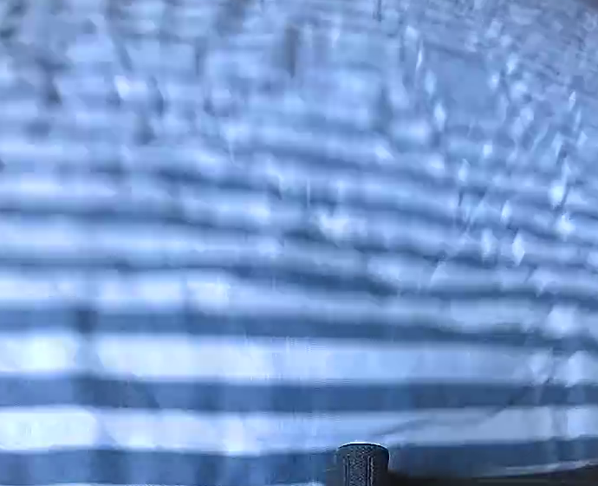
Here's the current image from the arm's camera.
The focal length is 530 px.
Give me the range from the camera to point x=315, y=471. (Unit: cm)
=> 14.3 centimetres
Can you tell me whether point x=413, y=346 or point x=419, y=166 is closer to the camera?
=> point x=413, y=346
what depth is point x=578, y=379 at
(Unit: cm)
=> 19.1 centimetres
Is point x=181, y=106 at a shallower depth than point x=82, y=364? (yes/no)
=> no
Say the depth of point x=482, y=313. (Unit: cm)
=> 19.7 centimetres
